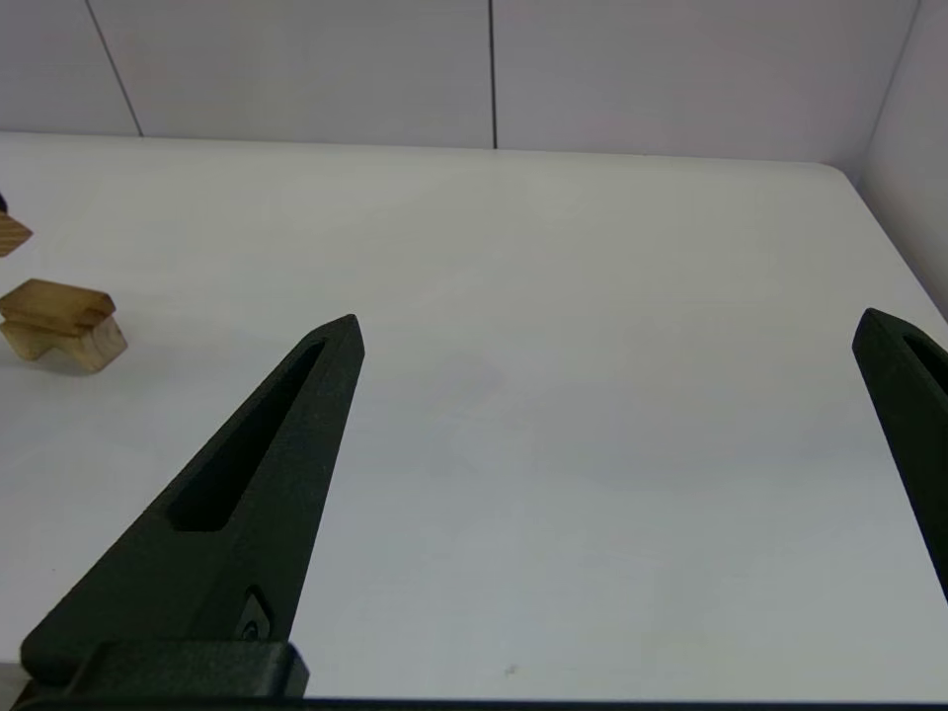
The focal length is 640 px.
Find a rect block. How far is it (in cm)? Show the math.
Position in the image: (53, 299)
Edge pixels: (6, 295), (106, 318)
Span in the image = √((106 − 6)² + (318 − 295)²) = 103 px
Real span ≈ 5.4 cm
Depth = focal length × real span / span in the image = 640 × 5.4 / 103 = 33.6 cm
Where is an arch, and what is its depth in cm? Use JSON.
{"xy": [61, 341], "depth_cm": 35.6}
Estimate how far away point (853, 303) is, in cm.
44.9
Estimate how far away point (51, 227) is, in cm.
52.2
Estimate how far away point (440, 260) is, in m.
0.487
